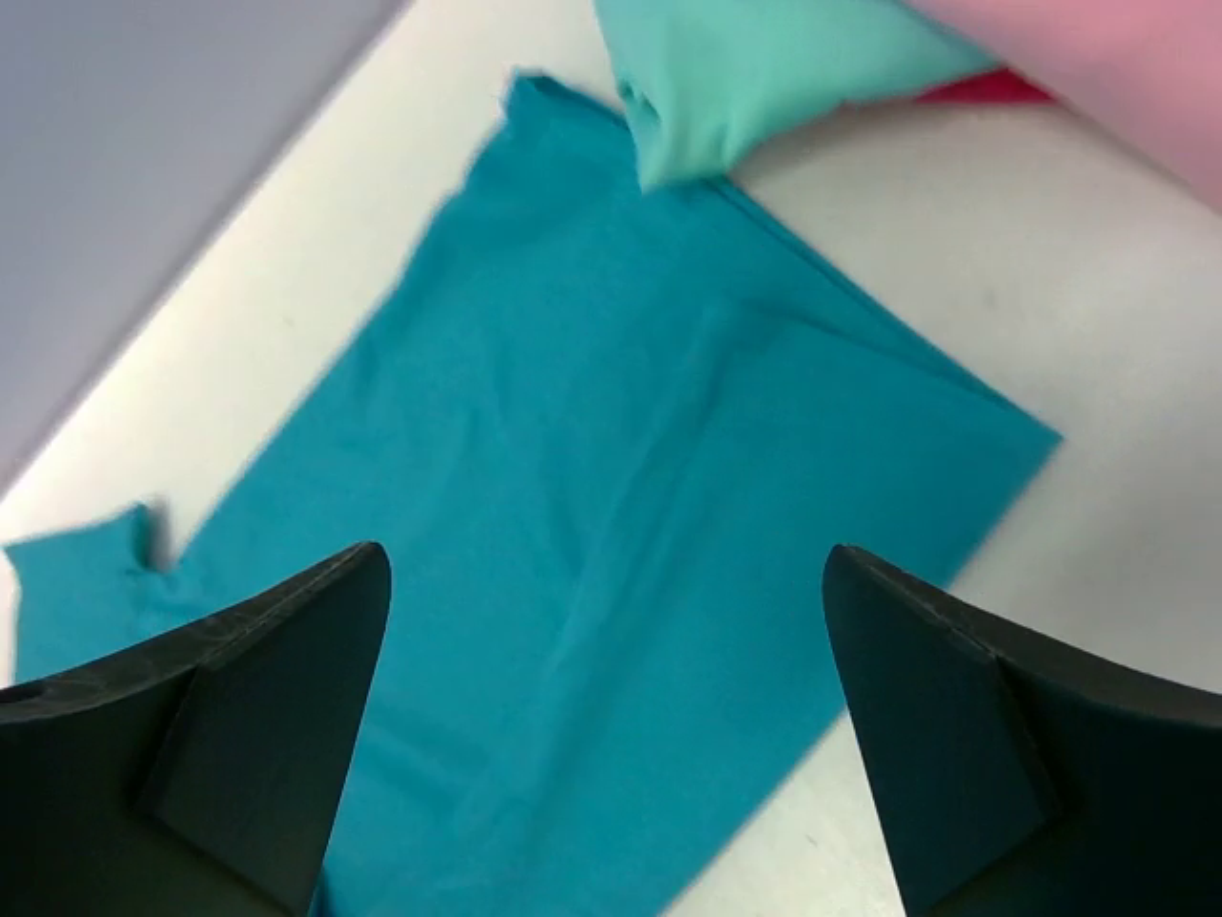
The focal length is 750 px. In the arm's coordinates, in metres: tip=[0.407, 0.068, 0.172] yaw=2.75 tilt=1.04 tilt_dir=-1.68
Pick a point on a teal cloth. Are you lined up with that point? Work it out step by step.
Teal cloth: pixel (617, 411)
Where the gripper would land, going straight down: (777, 546)
Gap right in the image ≈ -0.071 m
Gap up in the image ≈ 0.059 m
Image right, in the arm's axes = (cos(yaw), sin(yaw)) = (cos(2.75), sin(2.75)) = (-0.924, 0.382)
Image up, in the arm's axes = (-sin(yaw), cos(yaw)) = (-0.382, -0.924)
Move = gap right × image right + gap up × image up = -0.071 × (-0.924, 0.382) + 0.059 × (-0.382, -0.924) = (0.043, -0.082) m
Goal = tip + move = (0.407, 0.068) + (0.043, -0.082) = (0.450, -0.014) m
Distance to move = √(0.043² + (-0.082)²) = 0.093 m
Lined up (within 0.02 m)? 0.093 ≥ 0.02, so no
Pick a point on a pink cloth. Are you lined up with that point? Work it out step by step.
Pink cloth: pixel (1135, 65)
Where the gripper would land, going straight down: (777, 546)
Gap right in the image ≈ 0.122 m
Gap up in the image ≈ 0.145 m
Image right, in the arm's axes = (cos(yaw), sin(yaw)) = (cos(2.75), sin(2.75)) = (-0.924, 0.382)
Image up, in the arm's axes = (-sin(yaw), cos(yaw)) = (-0.382, -0.924)
Move = gap right × image right + gap up × image up = 0.122 × (-0.924, 0.382) + 0.145 × (-0.382, -0.924) = (-0.168, -0.087) m
Goal = tip + move = (0.407, 0.068) + (-0.168, -0.087) = (0.239, -0.019) m
Distance to move = √((-0.168)² + (-0.087)²) = 0.189 m
Lined up (within 0.02 m)? 0.189 ≥ 0.02, so no
